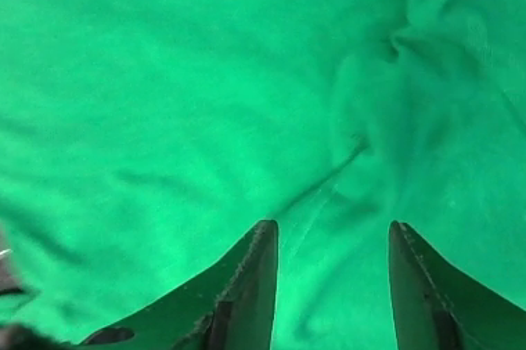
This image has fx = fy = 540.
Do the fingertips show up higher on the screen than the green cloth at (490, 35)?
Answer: no
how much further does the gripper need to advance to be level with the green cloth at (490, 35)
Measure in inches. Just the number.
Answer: 2.4
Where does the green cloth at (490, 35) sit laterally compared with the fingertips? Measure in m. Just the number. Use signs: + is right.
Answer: +0.051
